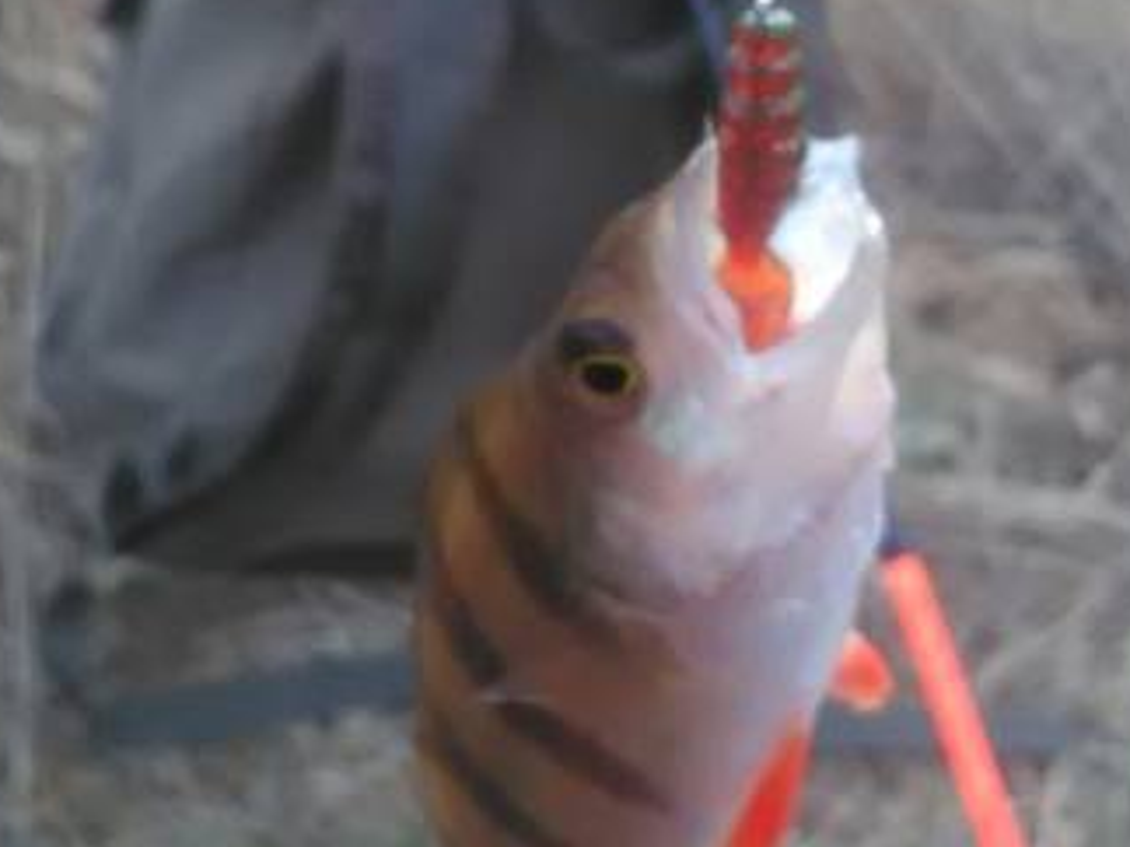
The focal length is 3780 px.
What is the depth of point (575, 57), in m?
1.431
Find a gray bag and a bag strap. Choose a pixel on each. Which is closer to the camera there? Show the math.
Gray bag: pixel (369, 155), depth: about 141.4 cm
Bag strap: pixel (390, 694), depth: about 160.0 cm
Comparison: 141.4 < 160.0
Answer: gray bag
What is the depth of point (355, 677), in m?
1.605
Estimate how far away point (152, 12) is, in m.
1.499
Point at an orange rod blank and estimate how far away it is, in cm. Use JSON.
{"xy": [995, 820], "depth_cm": 136.0}
